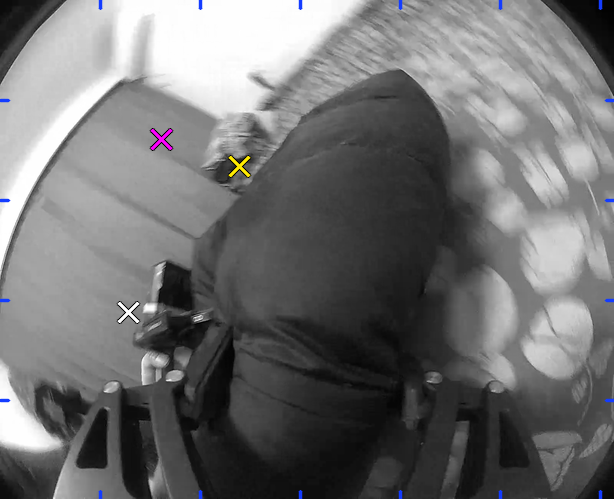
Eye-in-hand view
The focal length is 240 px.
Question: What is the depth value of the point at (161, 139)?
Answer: 1.63 m

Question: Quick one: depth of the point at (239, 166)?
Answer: 1.92 m

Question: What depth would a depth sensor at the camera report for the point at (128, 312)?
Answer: 1.45 m

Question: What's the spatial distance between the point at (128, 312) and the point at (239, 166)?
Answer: 1.54 m

